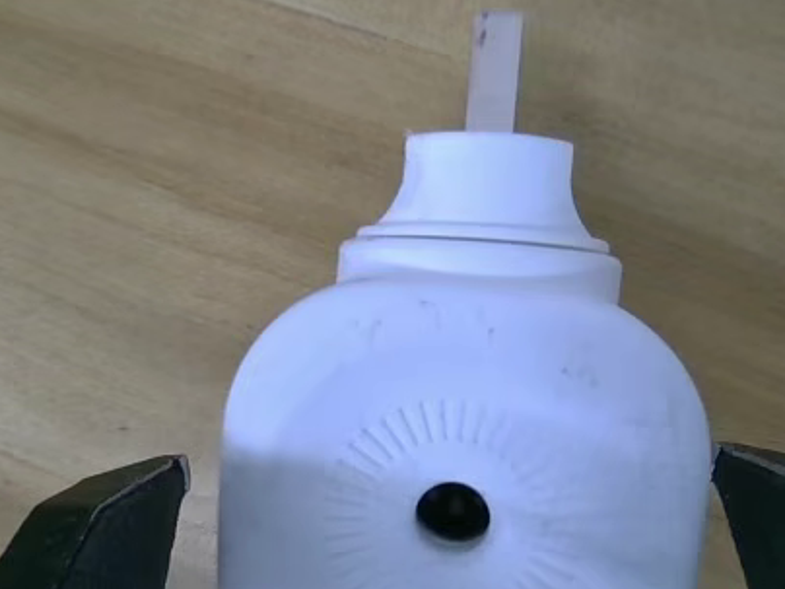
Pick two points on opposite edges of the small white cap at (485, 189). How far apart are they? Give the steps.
Actual span ≈ 1.4 cm
Endpoints: (482, 239), (489, 132)
Span in pixels = √((489 - 482)² + (239 - 132)²) = 107 px
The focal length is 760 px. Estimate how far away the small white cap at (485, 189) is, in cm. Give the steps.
Depth = focal length · actual span / span in pixels = 760 · 1.4 / 107 = 9.9 cm
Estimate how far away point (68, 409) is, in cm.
14.0
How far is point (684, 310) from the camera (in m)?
0.126
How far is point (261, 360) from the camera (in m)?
0.093
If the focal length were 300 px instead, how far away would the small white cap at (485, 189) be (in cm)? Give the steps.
Depth = focal length · actual span / span in pixels = 300 · 1.4 / 107 = 3.9 cm
